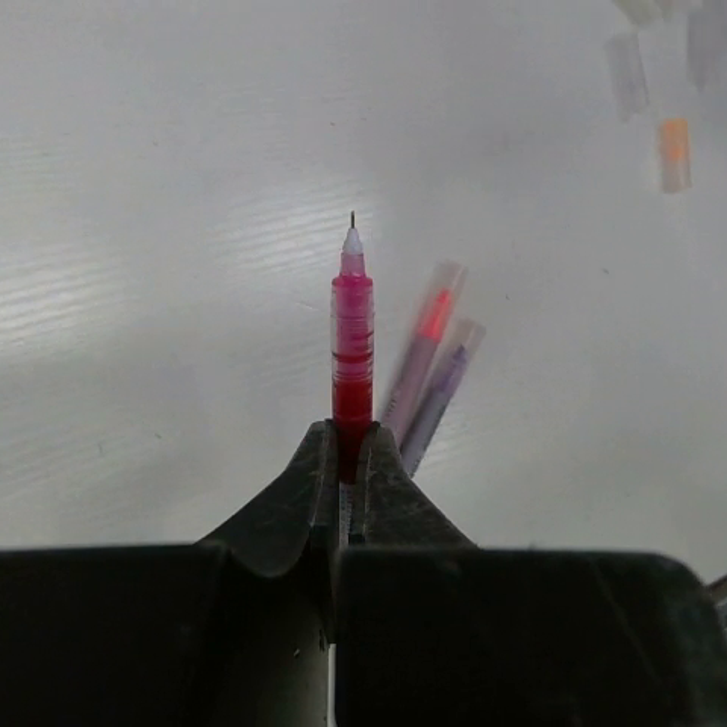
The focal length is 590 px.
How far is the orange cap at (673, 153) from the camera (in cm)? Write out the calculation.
Actual span ≈ 4.3 cm
Opposite edges: (673, 118), (673, 193)
Span in the image = 193 − 118 = 75 px
Distance from the camera = focal length × actual span ÷ span in the image = 590 × 4.3 ÷ 75 = 33.8 cm
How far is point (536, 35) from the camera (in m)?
0.303
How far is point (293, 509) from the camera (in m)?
0.090
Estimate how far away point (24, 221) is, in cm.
22.5
